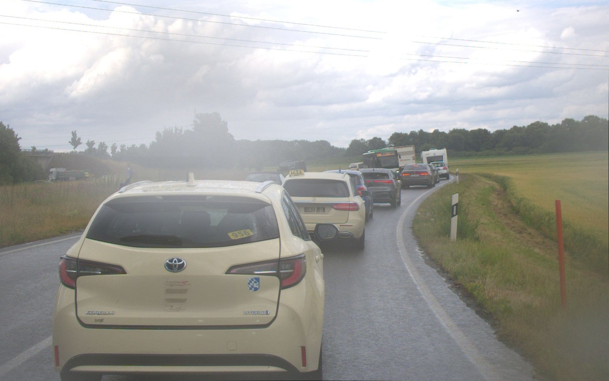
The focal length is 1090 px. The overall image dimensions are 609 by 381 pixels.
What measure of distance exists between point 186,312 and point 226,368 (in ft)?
1.32

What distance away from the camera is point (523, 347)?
9300mm

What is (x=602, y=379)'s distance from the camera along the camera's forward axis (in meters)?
7.29

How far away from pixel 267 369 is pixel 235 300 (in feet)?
1.47

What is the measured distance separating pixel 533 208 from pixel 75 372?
39275 millimetres

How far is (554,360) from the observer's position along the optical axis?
8432 mm

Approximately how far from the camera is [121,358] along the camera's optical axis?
6286 mm

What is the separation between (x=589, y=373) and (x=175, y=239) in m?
3.15

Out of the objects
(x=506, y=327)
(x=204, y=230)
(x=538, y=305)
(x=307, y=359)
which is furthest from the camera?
(x=538, y=305)

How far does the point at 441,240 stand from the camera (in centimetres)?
2187

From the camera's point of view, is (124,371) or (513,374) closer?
(124,371)

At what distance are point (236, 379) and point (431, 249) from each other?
14586 mm

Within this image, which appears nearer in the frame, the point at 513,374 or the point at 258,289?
the point at 258,289

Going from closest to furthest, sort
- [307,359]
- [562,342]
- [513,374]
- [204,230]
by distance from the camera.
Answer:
1. [307,359]
2. [204,230]
3. [513,374]
4. [562,342]

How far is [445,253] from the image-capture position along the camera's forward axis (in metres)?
18.6

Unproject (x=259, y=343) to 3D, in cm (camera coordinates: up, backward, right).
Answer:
(-90, -629, -25)

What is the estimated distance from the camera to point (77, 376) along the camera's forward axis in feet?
21.4

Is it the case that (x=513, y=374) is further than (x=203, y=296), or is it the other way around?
(x=513, y=374)

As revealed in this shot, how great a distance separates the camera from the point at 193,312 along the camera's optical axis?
635 centimetres

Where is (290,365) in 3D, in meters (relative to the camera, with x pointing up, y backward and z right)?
(-1.04, -6.35, -0.07)

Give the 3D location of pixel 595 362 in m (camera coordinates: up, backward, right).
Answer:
(-1.33, -8.25, 2.22)

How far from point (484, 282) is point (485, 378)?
6477 millimetres

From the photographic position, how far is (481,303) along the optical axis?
493 inches
